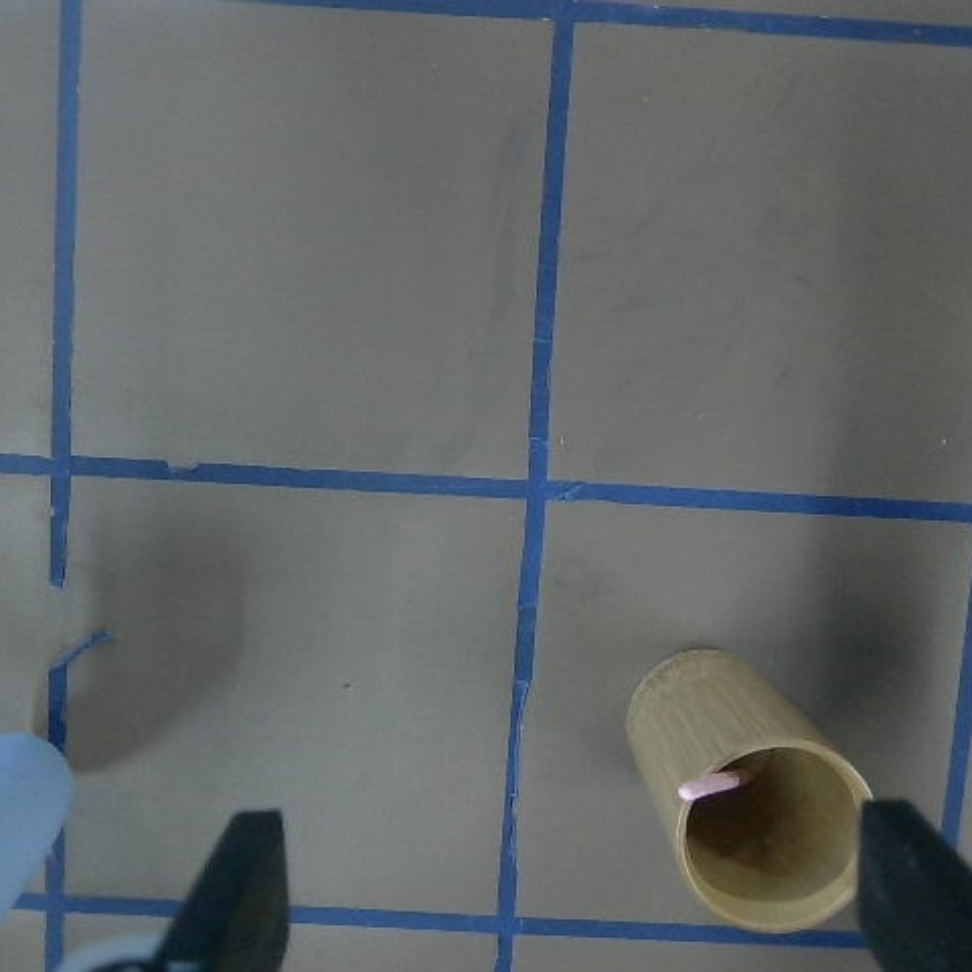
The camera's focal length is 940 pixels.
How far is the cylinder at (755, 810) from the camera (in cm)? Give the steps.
Actual size ≈ 13.9 cm
Endpoints: (637, 687), (844, 904)
Apparent size = √((844 − 637)² + (904 − 687)²) = 300 px
Distance = focal length × actual size / apparent size = 940 × 13.9 / 300 = 43.6 cm
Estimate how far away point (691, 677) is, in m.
0.462
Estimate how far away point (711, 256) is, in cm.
47.8
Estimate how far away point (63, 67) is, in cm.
46.5
